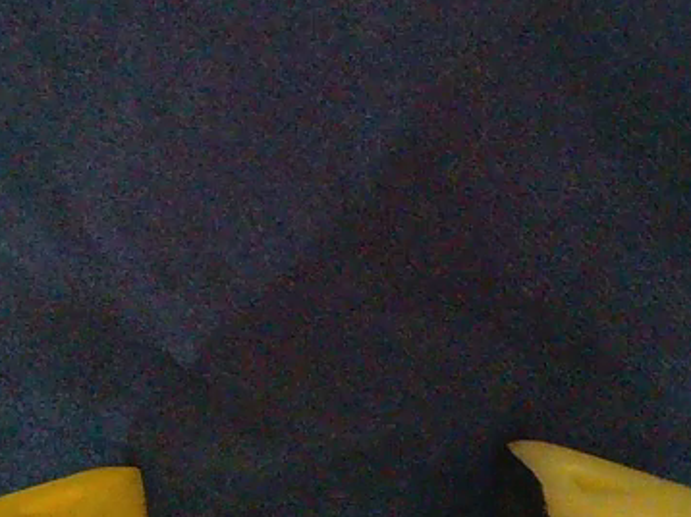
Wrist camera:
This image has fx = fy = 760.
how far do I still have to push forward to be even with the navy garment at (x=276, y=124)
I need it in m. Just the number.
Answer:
0.008
